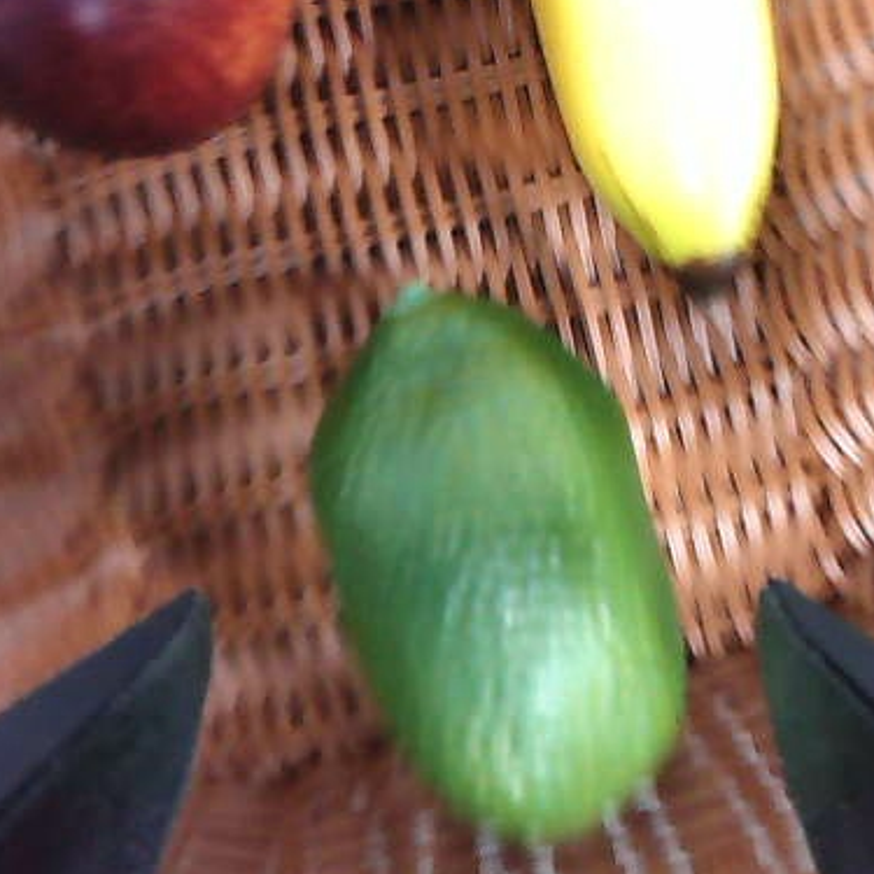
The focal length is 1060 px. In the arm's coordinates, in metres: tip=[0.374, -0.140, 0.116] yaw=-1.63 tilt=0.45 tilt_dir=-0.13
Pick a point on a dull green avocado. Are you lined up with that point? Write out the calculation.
Dull green avocado: pixel (509, 616)
Spot straight below the gripper: (489, 588)
Error right in the image ≈ 0.003 m
Error up in the image ≈ -0.004 m
Image right, in the arm's axes = (cos(yaw), sin(yaw)) = (cos(-1.63), sin(-1.63)) = (-0.059, -0.998)
Image up, in the arm's axes = (-sin(yaw), cos(yaw)) = (0.998, -0.059)
Move = error right · image right + error up · image up = 0.003 · (-0.059, -0.998) + (-0.004) · (0.998, -0.059) = (-0.004, -0.003) m
New position = tip + move = (0.374, -0.140) + (-0.004, -0.003) = (0.370, -0.143) m
Distance to move = √((-0.004)² + (-0.003)²) = 0.005 m
Lined up (within 0.02 m)? 0.005 < 0.02, so yes
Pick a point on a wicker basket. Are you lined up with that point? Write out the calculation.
Wicker basket: pixel (33, 374)
Spot straight below the gripper: (489, 588)
Error right in the image ≈ -0.079 m
Error up in the image ≈ 0.034 m
Image right, in the arm's axes = (cos(yaw), sin(yaw)) = (cos(-1.63), sin(-1.63)) = (-0.059, -0.998)
Image up, in the arm's axes = (-sin(yaw), cos(yaw)) = (0.998, -0.059)
Move = error right · image right + error up · image up = -0.079 · (-0.059, -0.998) + 0.034 · (0.998, -0.059) = (0.039, 0.077) m
New position = tip + move = (0.374, -0.140) + (0.039, 0.077) = (0.413, -0.063) m
Distance to move = √(0.039² + 0.077²) = 0.086 m
Lined up (within 0.02 m)? 0.086 ≥ 0.02, so no
